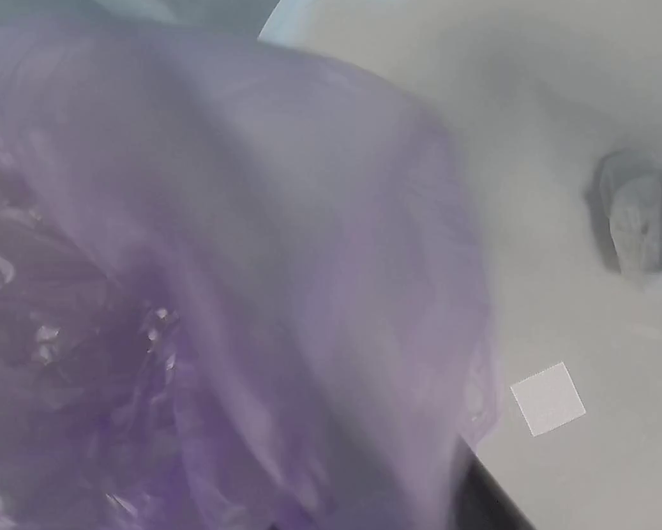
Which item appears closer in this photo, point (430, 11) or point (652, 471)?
point (652, 471)

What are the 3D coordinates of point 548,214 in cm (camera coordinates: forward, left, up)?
(22.2, -17.0, 4.0)

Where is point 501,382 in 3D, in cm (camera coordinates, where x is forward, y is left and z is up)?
(23.3, -13.3, -9.7)

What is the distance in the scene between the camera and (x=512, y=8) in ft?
0.78

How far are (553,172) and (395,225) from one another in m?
0.16

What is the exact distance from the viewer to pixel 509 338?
0.23 meters

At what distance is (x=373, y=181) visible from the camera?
17.9 cm

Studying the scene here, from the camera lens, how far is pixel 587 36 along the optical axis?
0.666ft

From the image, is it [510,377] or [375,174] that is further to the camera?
[510,377]

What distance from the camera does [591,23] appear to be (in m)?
0.20

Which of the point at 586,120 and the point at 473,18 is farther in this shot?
the point at 473,18

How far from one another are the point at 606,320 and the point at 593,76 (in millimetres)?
214

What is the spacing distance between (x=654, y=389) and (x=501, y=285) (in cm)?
15.6

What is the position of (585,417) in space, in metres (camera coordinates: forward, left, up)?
(0.197, -0.194, -0.126)

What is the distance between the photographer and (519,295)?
0.23 meters

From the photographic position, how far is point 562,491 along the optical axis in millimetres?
199

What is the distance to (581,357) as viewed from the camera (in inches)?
7.98

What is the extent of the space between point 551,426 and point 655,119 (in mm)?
277

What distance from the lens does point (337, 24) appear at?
334 mm

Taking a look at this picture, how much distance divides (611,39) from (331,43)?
0.29m

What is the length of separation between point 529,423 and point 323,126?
27.0 centimetres
